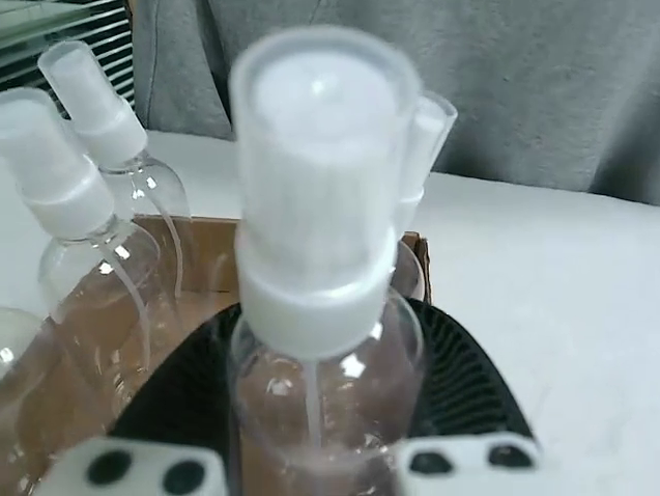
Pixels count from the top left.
pixel (577, 149) depth value = 0.340 m.
pixel (435, 18) depth value = 0.314 m.
pixel (183, 21) depth value = 0.386 m.
pixel (633, 370) depth value = 0.253 m.
pixel (456, 394) depth value = 0.091 m.
pixel (549, 141) depth value = 0.341 m.
